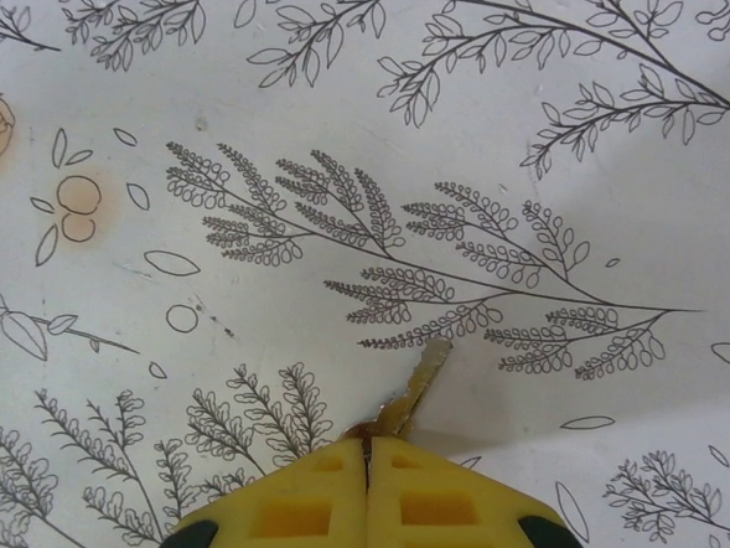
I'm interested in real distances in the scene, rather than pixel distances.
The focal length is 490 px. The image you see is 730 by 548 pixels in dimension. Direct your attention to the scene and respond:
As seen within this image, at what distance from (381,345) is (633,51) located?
0.08m

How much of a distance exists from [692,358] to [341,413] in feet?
0.24

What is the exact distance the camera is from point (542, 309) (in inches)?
3.87

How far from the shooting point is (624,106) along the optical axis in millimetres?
99

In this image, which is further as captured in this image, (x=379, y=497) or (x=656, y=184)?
(x=656, y=184)

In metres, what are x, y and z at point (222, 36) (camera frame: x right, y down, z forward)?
(-0.029, -0.048, 0.097)

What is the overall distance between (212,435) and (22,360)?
0.04 m

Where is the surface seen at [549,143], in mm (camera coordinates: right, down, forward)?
(37, -27, 98)

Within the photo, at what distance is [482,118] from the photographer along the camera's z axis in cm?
9.8

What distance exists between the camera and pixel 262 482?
0.07 meters

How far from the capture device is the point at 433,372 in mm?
98

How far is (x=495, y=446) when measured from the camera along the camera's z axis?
0.10 meters

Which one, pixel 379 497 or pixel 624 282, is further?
pixel 624 282

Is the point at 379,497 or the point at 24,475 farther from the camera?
the point at 24,475

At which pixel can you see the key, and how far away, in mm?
(418, 383), 97 mm

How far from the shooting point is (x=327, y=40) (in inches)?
3.84

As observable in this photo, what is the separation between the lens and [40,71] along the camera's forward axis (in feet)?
0.32

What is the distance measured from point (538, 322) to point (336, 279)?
42 mm
